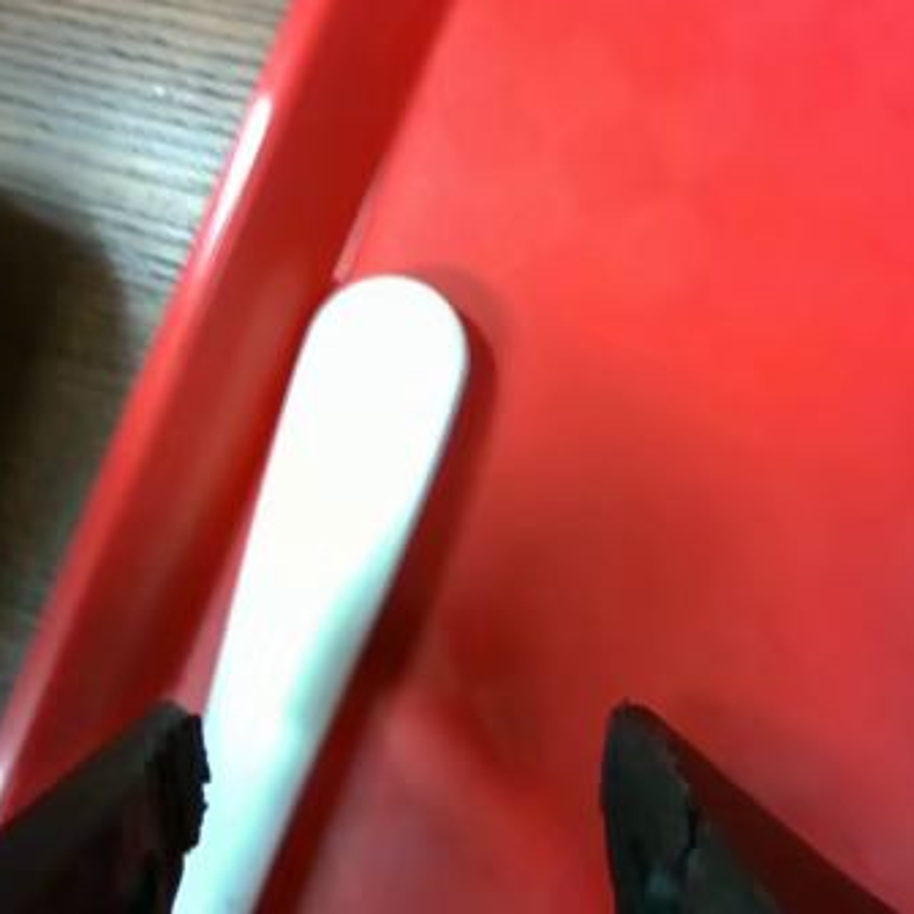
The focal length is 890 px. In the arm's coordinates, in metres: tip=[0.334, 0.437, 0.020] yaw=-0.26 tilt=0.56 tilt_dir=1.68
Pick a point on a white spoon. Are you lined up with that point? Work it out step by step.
White spoon: pixel (379, 384)
Going straight down, the gripper lands at: (436, 698)
Offset right in the image: about -0.006 m
Offset up in the image: about 0.042 m
Image right, in the arm's axes = (cos(yaw), sin(yaw)) = (cos(-0.26), sin(-0.26)) = (0.966, -0.257)
Image up, in the arm's axes = (-sin(yaw), cos(yaw)) = (0.257, 0.966)
Move = offset right * image right + offset up * image up = -0.006 * (0.966, -0.257) + 0.042 * (0.257, 0.966) = (0.005, 0.042) m
Target = tip + move = (0.334, 0.437) + (0.005, 0.042) = (0.339, 0.479) m
Distance to move = sqrt(0.005^2 + 0.042^2) = 0.042 m
Lined up (within 0.02 m)? 0.042 >= 0.02, so no
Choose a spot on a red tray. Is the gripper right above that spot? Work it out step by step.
Red tray: pixel (820, 189)
Going straight down, the gripper lands at: (436, 698)
Offset right in the image: about 0.050 m
Offset up in the image: about 0.066 m
Image right, in the arm's axes = (cos(yaw), sin(yaw)) = (cos(-0.26), sin(-0.26)) = (0.966, -0.257)
Image up, in the arm's axes = (-sin(yaw), cos(yaw)) = (0.257, 0.966)
Move = offset right * image right + offset up * image up = 0.050 * (0.966, -0.257) + 0.066 * (0.257, 0.966) = (0.065, 0.051) m
Target = tip + move = (0.334, 0.437) + (0.065, 0.051) = (0.399, 0.488) m
Distance to move = sqrt(0.065^2 + 0.051^2) = 0.083 m
Lined up (within 0.02 m)? 0.083 >= 0.02, so no
